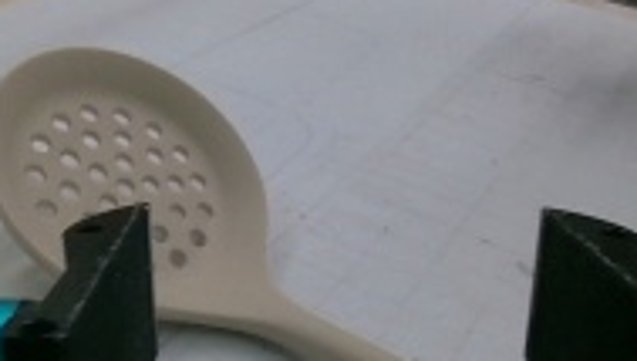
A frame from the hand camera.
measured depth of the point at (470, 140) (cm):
37.4
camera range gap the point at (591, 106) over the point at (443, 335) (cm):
18.4
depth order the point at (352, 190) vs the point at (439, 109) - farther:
point at (439, 109)
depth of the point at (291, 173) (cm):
32.2
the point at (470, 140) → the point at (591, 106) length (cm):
10.1
